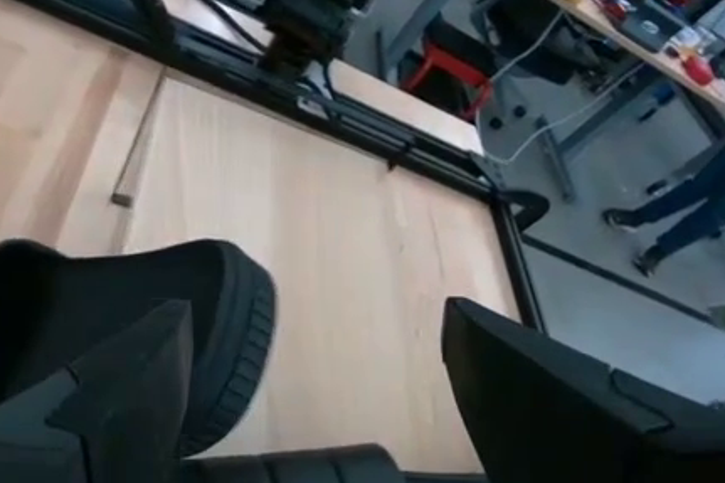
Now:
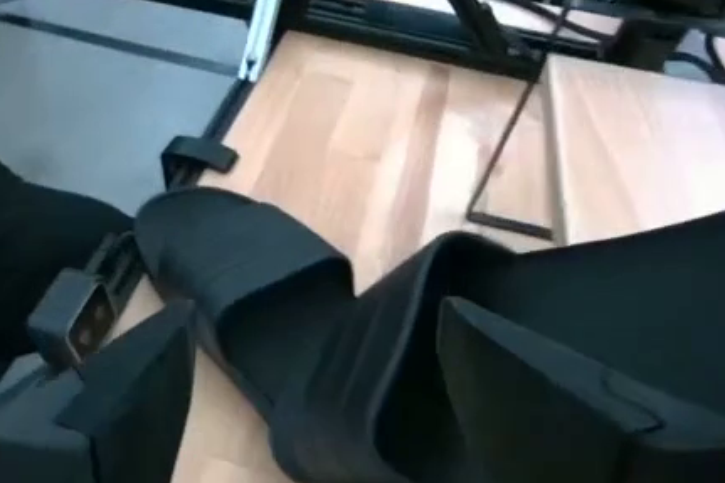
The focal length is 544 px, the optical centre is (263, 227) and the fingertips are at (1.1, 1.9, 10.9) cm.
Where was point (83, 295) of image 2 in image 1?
out of view
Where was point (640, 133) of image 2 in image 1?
[212, 161]
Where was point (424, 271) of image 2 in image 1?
out of view
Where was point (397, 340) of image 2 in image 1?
out of view
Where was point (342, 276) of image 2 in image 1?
out of view
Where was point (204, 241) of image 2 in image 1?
out of view
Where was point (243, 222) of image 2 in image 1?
out of view
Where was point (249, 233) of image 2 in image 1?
out of view
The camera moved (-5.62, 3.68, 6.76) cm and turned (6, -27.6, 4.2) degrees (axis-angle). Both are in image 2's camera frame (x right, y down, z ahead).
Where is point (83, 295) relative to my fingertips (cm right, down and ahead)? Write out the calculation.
Match in image 1: out of view, so can't triangulate
Depth ≈ 31.4 cm
Right of the camera = (x − centre x) × depth / focal length = (83 − 263) × 31.4 / 544 = -10.4 cm
Down from the camera = (y − centre y) × depth / focal length = (295 − 227) × 31.4 / 544 = 3.9 cm
Offset = (right, down, depth) − fingertips = (-10.4, 3.9, 31.4) − (1.1, 1.9, 10.9) = (-11.5, 2.0, 20.5) cm
Is that point where the fingertips would close? no
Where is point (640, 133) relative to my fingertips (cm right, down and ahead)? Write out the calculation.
Match in image 1: (212, 161)
Lens distortion: small
With the camera's turn undone = (212, 161) rotated by (-6, 27.6, -4.2) degrees = (482, 211)
Disparity in x = 482 − 640 = -158 px
Pixels from centre = 482 − 263 = 219 px
Depth = (focal length × move right − pixels from centre × move ahead) / disparity = (544 × (-5.62) − 219 × 6.76) / (-158) = (-3057.28 − 1480.44) / (-158) = -4537.72 / (-158) = 28.7 cm
Right of the camera ≈ 20.1 cm
Down from the camera ≈ -5.0 cm
Offset = (right, down, depth) − fingertips = (20.1, -5.0, 28.7) − (1.1, 1.9, 10.9) = (19.0, -6.9, 17.8) cm
Is that point where the fingertips would close? no
